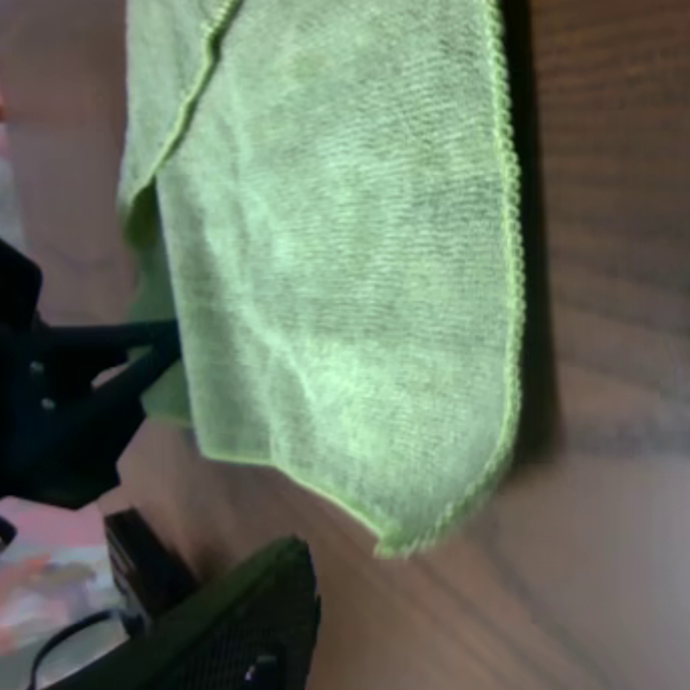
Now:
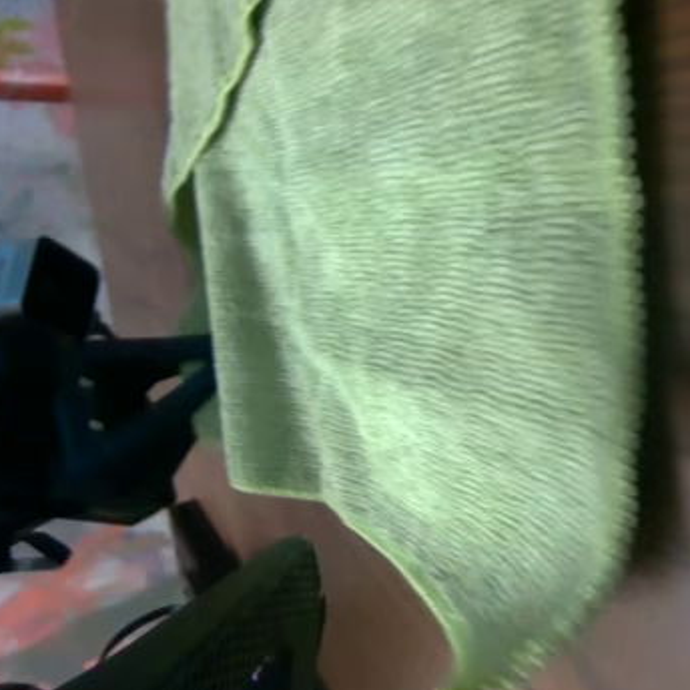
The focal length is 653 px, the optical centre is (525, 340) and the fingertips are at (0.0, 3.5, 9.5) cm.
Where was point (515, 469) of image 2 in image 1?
[437, 394]
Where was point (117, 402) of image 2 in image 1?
[65, 386]
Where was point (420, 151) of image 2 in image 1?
[360, 144]
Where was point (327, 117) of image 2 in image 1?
[281, 121]
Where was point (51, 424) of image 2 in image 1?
[3, 404]
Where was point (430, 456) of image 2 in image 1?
[368, 401]
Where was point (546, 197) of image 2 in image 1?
[457, 174]
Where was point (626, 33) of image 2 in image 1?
[506, 54]
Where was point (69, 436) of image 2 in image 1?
[21, 414]
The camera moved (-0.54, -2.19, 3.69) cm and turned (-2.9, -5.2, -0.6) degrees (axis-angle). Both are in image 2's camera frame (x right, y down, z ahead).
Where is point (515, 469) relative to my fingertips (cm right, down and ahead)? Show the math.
In image 1: (437, 394)
Lens distortion: small
With the camera's turn undone = (437, 394) rotated by (2.9, 5.2, 0.6) degrees = (497, 360)
Parallax in y = 360 − 469 = -109 px
Pixels from centre = 360 − 340 = 20 px
Depth = (focal length × move down − pixels from centre × move ahead) ÷ parallax = (653 × (-2.19) − 20 × 3.69) ÷ (-109) = (-1430.07 − 73.8) ÷ (-109) = -1503.87 ÷ (-109) = 13.8 cm
Right of the camera = (x − centre x) × depth ÷ focal length = (515 − 525) × 13.8 ÷ 653 = -0.2 cm
Down from the camera = (y − centre y) × depth ÷ focal length = (469 − 340) × 13.8 ÷ 653 = 2.7 cm
Offset = (right, down, depth) − fingertips = (-0.2, 2.7, 13.8) − (0.0, 3.5, 9.5) = (-0.2, -0.8, 4.3) cm
Would the fingertips close on that exact spot? no
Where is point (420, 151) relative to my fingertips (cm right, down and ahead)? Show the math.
In image 1: (360, 144)
Lens distortion: small
With the camera's turn undone = (360, 144) rotated by (2.9, 5.2, 0.6) degrees = (422, 110)
Parallax in y = 110 − 151 = -41 px
Pixels from centre = 110 − 340 = -230 px
Depth = (focal length × move down − pixels from centre × move ahead) ÷ parallax = (653 × (-2.19) − (-230) × 3.69) ÷ (-41) = (-1430.07 − (-848.7)) ÷ (-41) = -581.37 ÷ (-41) = 14.2 cm
Right of the camera = (x − centre x) × depth ÷ focal length = (420 − 525) × 14.2 ÷ 653 = -2.3 cm
Down from the camera = (y − centre y) × depth ÷ focal length = (151 − 340) × 14.2 ÷ 653 = -4.1 cm
Offset = (right, down, depth) − fingertips = (-2.3, -4.1, 14.2) − (0.0, 3.5, 9.5) = (-2.3, -7.6, 4.7) cm
Would the fingertips close on that exact spot? no
